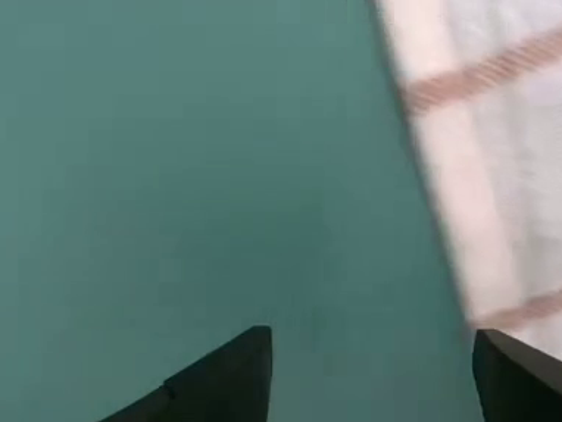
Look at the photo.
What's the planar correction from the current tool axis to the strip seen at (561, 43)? Correction is 4.2 centimeters to the right and 6.6 centimeters up.
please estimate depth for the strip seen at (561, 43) It's roughly 10.8 centimeters from the lens.
